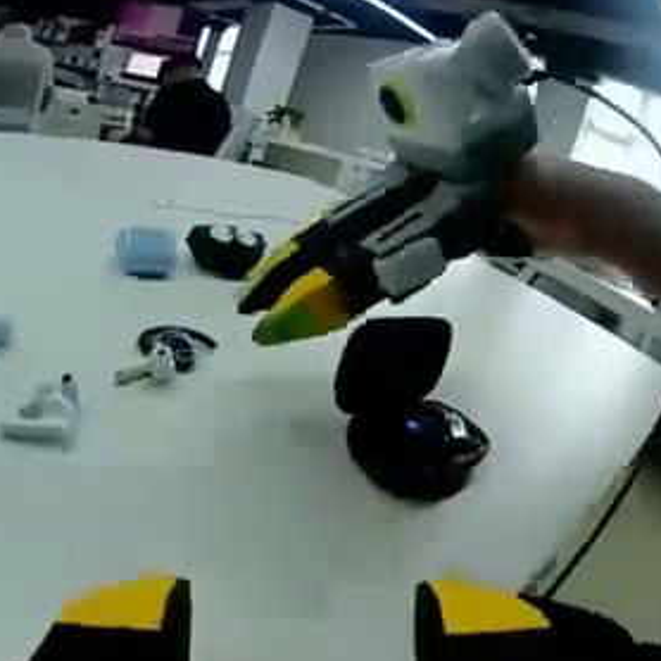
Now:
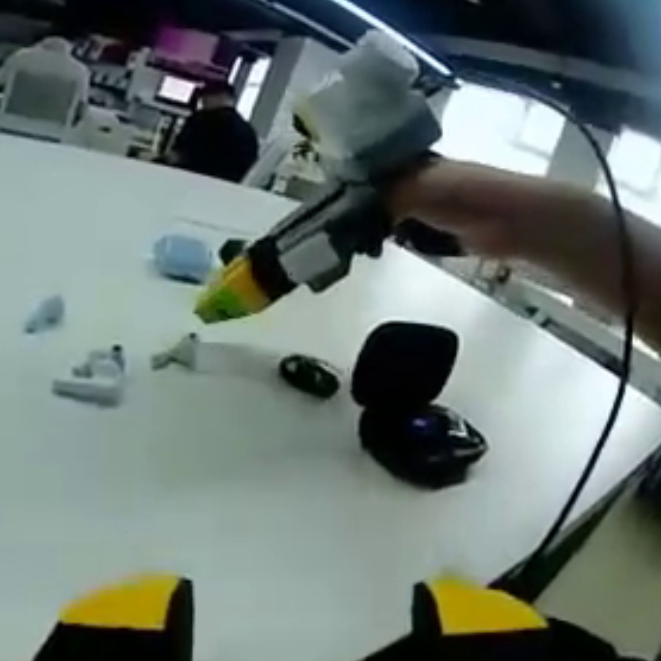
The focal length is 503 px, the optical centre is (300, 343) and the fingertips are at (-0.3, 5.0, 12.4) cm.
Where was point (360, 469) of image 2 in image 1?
[350, 479]
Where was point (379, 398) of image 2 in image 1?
[367, 404]
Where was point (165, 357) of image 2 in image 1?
[131, 372]
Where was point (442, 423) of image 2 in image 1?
[439, 424]
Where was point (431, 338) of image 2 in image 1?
[422, 332]
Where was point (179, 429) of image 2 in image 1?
[148, 452]
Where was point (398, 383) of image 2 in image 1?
[388, 387]
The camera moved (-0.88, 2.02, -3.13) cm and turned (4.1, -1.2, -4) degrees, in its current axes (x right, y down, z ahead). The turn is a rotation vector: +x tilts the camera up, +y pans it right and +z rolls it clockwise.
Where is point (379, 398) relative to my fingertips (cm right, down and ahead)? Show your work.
Same point in image 1: (367, 404)
Lens distortion: small
Corrected for the turn = (367, 404) rotated by (-4.1, 1.2, 4) degrees = (373, 446)
Parallax in y = 446 - 398 = 48 px
Pixels from centre = 446 - 343 = 103 px
Depth = (focal length * move down - pixels from centre * move ahead) / parallax = (503 * 2.02 - 103 * (-3.13)) / 48 = (1016.06 - (-322.39)) / 48 = 1338.45 / 48 = 27.9 cm
Right of the camera = (x - centre x) * depth / focal length = (379 - 300) * 27.9 / 503 = 4.4 cm
Down from the camera = (y - centre y) * depth / focal length = (398 - 343) * 27.9 / 503 = 3.1 cm
Offset = (right, down, depth) - fingertips = (4.4, 3.1, 27.9) - (-0.3, 5.0, 12.4) = (4.7, -1.9, 15.5) cm
Between the fingers? no
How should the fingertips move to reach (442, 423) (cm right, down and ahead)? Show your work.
Same point in image 1: (439, 424)
Lens distortion: small
Corrected for the turn = (439, 424) rotated by (-4.1, 1.2, 4) degrees = (445, 472)
Parallax in y = 472 - 423 = 49 px
Pixels from centre = 472 - 343 = 129 px
Depth = (focal length * move down - pixels from centre * move ahead) / parallax = (503 * 2.02 - 129 * (-3.13)) / 49 = (1016.06 - (-403.77)) / 49 = 1419.83 / 49 = 29.0 cm
Right of the camera ~ 8.5 cm
Down from the camera ~ 4.7 cm
Offset = (right, down, depth) - fingertips = (8.5, 4.7, 29.0) - (-0.3, 5.0, 12.4) = (8.8, -0.3, 16.6) cm
Between the fingers? no
